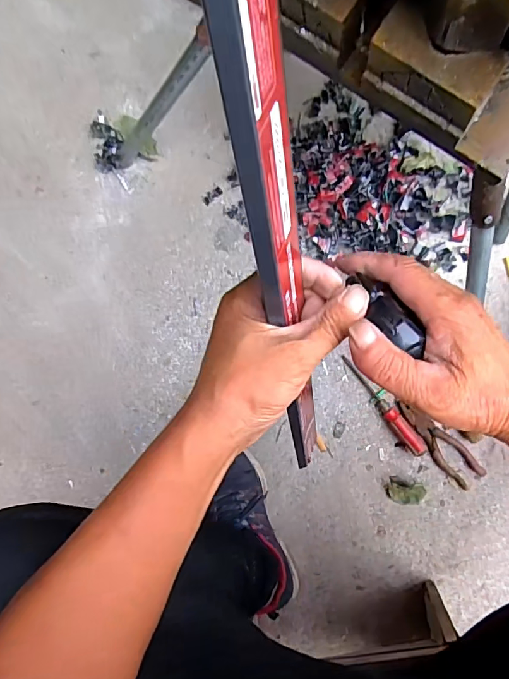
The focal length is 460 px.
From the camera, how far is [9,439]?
0.816m

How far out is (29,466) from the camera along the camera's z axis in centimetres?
80.7

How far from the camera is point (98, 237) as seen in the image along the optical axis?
0.845 m

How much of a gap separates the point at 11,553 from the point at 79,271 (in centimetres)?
57.5

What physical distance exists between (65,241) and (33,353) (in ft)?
0.660

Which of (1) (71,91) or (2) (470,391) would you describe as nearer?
(2) (470,391)

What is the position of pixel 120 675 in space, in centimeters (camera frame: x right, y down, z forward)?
(-7.9, 19.9, 24.8)

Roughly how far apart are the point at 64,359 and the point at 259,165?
70.0cm

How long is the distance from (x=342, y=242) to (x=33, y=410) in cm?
60.3

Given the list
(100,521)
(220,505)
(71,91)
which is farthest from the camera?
(71,91)

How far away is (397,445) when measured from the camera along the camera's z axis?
72.3cm

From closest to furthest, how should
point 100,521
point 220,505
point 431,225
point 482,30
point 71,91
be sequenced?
1. point 100,521
2. point 482,30
3. point 220,505
4. point 431,225
5. point 71,91

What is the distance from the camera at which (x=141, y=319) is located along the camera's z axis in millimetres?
820

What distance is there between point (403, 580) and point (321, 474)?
0.218 m

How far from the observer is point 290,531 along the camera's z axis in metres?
0.726

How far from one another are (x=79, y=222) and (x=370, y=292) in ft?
2.234

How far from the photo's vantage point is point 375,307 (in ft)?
1.006

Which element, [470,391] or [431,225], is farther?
[431,225]

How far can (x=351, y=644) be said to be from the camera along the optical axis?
2.240ft

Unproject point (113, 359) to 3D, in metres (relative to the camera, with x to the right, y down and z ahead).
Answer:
(-0.240, 0.043, 0.814)

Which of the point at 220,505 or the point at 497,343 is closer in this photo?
the point at 497,343

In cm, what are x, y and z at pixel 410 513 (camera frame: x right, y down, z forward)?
(25.6, 28.9, 70.0)

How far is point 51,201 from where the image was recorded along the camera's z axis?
33.99 inches
